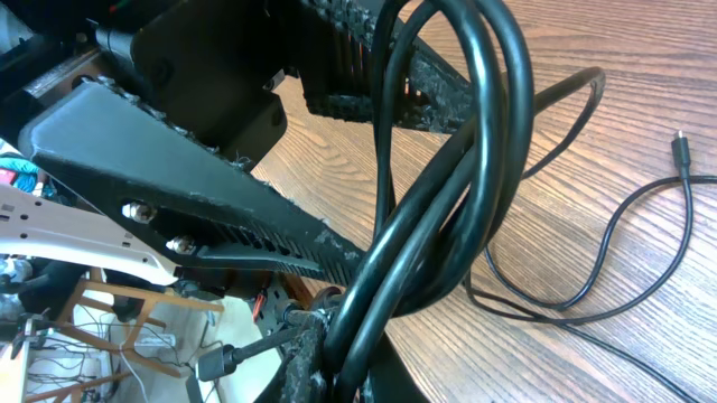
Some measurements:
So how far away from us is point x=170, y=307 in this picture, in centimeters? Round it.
Point x=170, y=307 sits about 241 cm away.
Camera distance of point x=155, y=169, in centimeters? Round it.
The camera is 8 cm from point x=155, y=169.
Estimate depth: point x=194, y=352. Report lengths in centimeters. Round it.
About 207 cm.
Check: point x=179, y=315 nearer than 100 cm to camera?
No
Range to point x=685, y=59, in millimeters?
337 mm or so.
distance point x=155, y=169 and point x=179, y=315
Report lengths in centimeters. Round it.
259 cm
